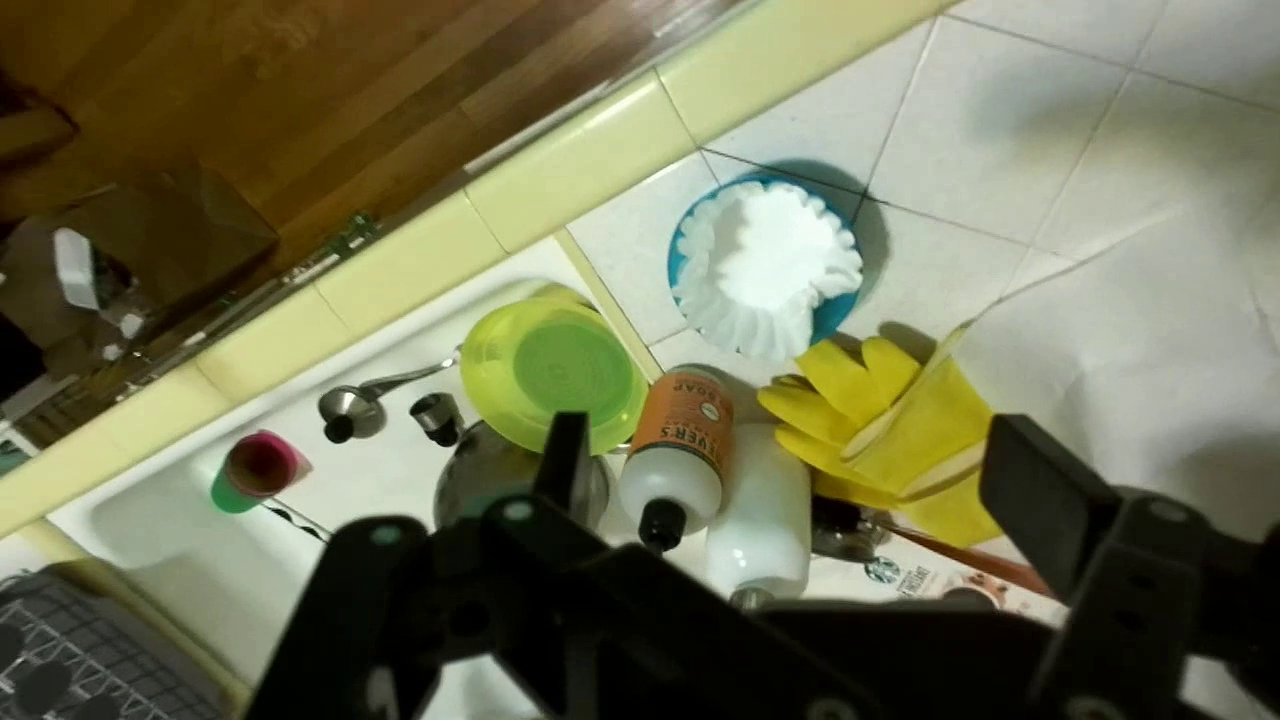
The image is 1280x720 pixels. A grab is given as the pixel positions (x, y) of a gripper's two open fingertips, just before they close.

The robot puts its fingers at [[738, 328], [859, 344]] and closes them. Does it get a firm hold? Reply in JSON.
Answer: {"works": false, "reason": "finger_hits_object"}

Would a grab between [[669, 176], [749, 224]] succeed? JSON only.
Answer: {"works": true}

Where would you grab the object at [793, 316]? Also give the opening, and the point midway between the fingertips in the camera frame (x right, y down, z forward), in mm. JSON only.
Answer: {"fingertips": [[738, 253], [874, 261]], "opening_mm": 86, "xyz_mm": [102, -68, 471]}

